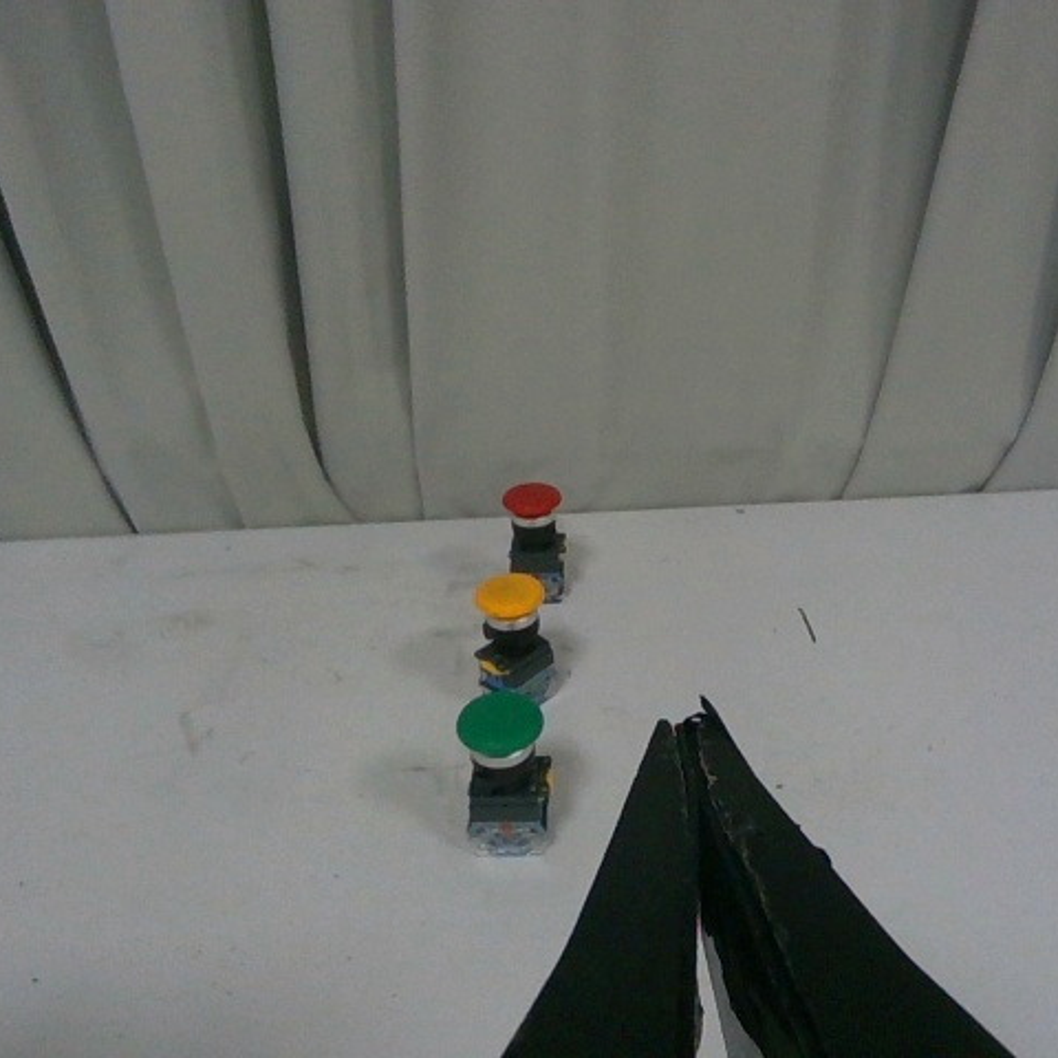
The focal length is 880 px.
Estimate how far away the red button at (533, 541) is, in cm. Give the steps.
Actual size ≈ 3.6 cm
Opposite edges: (509, 544), (564, 539)
Size in the image = √((564 - 509)² + (544 - 539)²) = 55 px
Depth = focal length × actual size / size in the image = 880 × 3.6 / 55 = 57.6 cm
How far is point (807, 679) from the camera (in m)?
0.520
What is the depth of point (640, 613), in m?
0.581
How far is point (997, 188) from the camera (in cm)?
55.3
